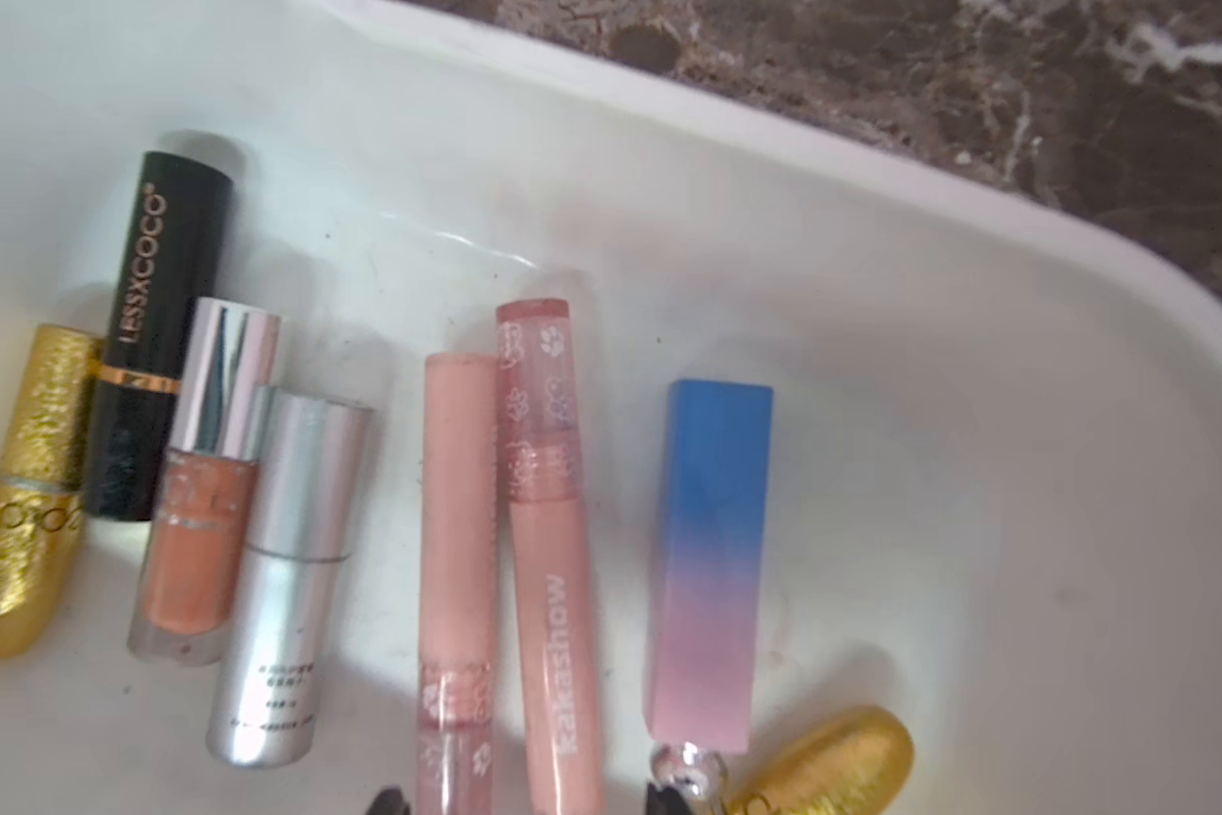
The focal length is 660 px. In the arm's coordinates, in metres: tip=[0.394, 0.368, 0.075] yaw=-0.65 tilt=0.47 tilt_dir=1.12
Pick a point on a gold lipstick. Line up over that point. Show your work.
Gold lipstick: pixel (811, 782)
Going straight down, the gripper lands at: (547, 647)
Offset right in the picture ≈ 0.054 m
Offset up in the picture ≈ -0.023 m
Picture right, in the arm's axes = (cos(yaw), sin(yaw)) = (cos(-0.65), sin(-0.65)) = (0.796, -0.605)
Picture up, in the arm's axes = (-sin(yaw), cos(yaw)) = (0.605, 0.796)
Move = offset right × picture right + offset up × picture up = 0.054 × (0.796, -0.605) + (-0.023) × (0.605, 0.796) = (0.029, -0.051) m
New position = tip + move = (0.394, 0.368) + (0.029, -0.051) = (0.423, 0.317) m
Length of the move = √(0.029² + (-0.051)²) = 0.059 m
Already lined up (within 0.02 m)? 0.059 ≥ 0.02, so no
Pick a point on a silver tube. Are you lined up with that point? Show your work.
Silver tube: pixel (289, 588)
Going straight down, the gripper lands at: (547, 647)
Offset right in the picture ≈ -0.055 m
Offset up in the picture ≈ 0.012 m
Picture right, in the arm's axes = (cos(yaw), sin(yaw)) = (cos(-0.65), sin(-0.65)) = (0.796, -0.605)
Picture up, in the arm's axes = (-sin(yaw), cos(yaw)) = (0.605, 0.796)
Move = offset right × picture right + offset up × picture up = -0.055 × (0.796, -0.605) + 0.012 × (0.605, 0.796) = (-0.037, 0.043) m
New position = tip + move = (0.394, 0.368) + (-0.037, 0.043) = (0.357, 0.411) m
Length of the move = √((-0.037)² + 0.043²) = 0.057 m
Lined up (within 0.02 m)? 0.057 ≥ 0.02, so no
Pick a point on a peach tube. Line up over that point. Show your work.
Peach tube: pixel (197, 557)
Going straight down, the gripper lands at: (547, 647)
Offset right in the picture ≈ -0.077 m
Offset up in the picture ≈ 0.017 m
Picture right, in the arm's axes = (cos(yaw), sin(yaw)) = (cos(-0.65), sin(-0.65)) = (0.796, -0.605)
Picture up, in the arm's axes = (-sin(yaw), cos(yaw)) = (0.605, 0.796)
Move = offset right × picture right + offset up × picture up = -0.077 × (0.796, -0.605) + 0.017 × (0.605, 0.796) = (-0.051, 0.060) m
New position = tip + move = (0.394, 0.368) + (-0.051, 0.060) = (0.343, 0.428) m
Length of the move = √((-0.051)² + 0.060²) = 0.079 m
Already lined up (within 0.02 m)? 0.079 ≥ 0.02, so no
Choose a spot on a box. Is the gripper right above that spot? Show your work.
Box: pixel (13, 66)
Going straight down, the gripper lands at: (547, 647)
Offset right in the picture ≈ -0.100 m
Offset up in the picture ≈ 0.109 m
Picture right, in the arm's axes = (cos(yaw), sin(yaw)) = (cos(-0.65), sin(-0.65)) = (0.796, -0.605)
Picture up, in the arm's axes = (-sin(yaw), cos(yaw)) = (0.605, 0.796)
Move = offset right × picture right + offset up × picture up = -0.100 × (0.796, -0.605) + 0.109 × (0.605, 0.796) = (-0.014, 0.147) m
New position = tip + move = (0.394, 0.368) + (-0.014, 0.147) = (0.380, 0.515) m
Length of the move = √((-0.014)² + 0.147²) = 0.148 m
Lined up (within 0.02 m)? 0.148 ≥ 0.02, so no
